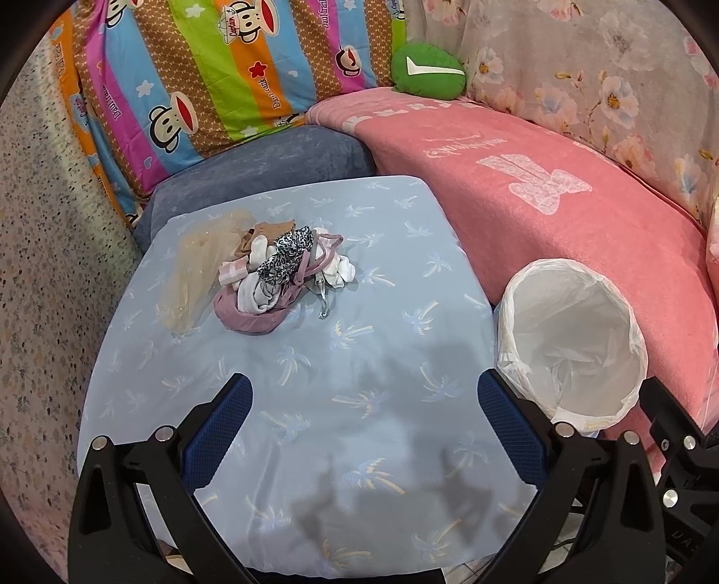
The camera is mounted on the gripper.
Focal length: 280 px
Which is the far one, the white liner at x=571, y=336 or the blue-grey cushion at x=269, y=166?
The blue-grey cushion.
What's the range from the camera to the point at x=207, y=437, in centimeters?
7.0cm.
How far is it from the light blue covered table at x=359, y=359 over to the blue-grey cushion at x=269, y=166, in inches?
26.5in.
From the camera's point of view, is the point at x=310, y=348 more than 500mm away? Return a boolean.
False
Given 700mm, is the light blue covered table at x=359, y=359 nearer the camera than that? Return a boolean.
True
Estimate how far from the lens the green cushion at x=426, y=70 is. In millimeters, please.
915mm.
